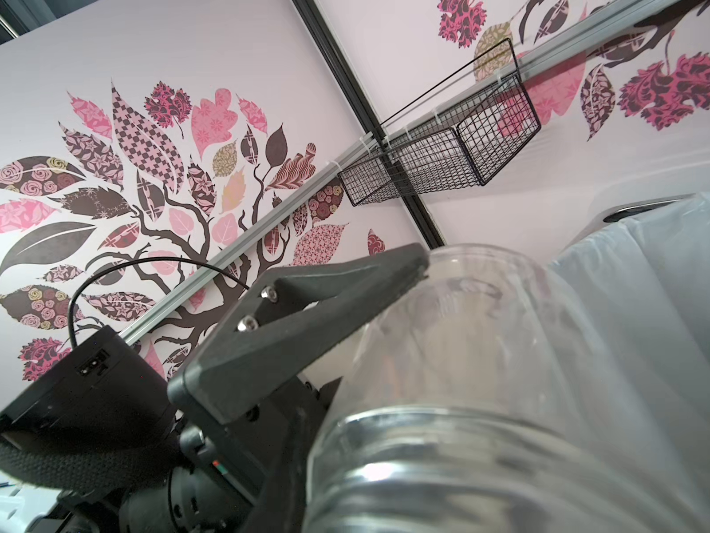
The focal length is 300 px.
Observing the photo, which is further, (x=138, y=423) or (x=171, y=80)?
(x=171, y=80)

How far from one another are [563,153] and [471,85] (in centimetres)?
18.3

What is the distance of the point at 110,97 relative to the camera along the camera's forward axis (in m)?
0.517

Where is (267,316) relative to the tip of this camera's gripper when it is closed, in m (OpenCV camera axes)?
(-0.028, -0.028, 0.026)

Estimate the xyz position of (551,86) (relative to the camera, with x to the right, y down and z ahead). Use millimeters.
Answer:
(291, -252, 468)

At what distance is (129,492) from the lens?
15.7 cm

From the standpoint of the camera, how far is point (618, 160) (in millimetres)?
469

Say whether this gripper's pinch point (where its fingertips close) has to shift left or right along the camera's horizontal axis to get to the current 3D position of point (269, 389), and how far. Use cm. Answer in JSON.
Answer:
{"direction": "left", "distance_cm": 2.0}

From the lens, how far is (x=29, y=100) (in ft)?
1.518

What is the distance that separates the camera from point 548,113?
0.492 meters

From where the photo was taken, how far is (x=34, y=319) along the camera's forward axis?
19.27 inches

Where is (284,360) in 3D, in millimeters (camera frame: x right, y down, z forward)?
(-23, 28, 95)

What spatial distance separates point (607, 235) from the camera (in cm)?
28.3

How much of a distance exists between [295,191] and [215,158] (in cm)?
18.4

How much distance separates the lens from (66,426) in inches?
5.09

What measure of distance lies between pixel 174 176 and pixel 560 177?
71.9 centimetres

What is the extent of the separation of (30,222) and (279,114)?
1.686 feet

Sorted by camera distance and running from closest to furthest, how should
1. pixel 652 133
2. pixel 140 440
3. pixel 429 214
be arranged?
pixel 140 440 < pixel 652 133 < pixel 429 214

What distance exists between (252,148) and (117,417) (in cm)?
60.2

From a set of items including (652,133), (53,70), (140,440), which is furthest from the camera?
(53,70)

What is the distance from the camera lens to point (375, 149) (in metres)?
0.752

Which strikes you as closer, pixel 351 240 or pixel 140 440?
pixel 140 440

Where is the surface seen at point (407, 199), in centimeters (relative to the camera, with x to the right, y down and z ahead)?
(13.4, -16.8, 80.1)

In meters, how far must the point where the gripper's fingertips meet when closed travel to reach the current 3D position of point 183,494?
0.103

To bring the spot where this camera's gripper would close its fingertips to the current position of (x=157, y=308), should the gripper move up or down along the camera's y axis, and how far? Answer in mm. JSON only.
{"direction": "down", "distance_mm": 30}

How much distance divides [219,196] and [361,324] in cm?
62.0
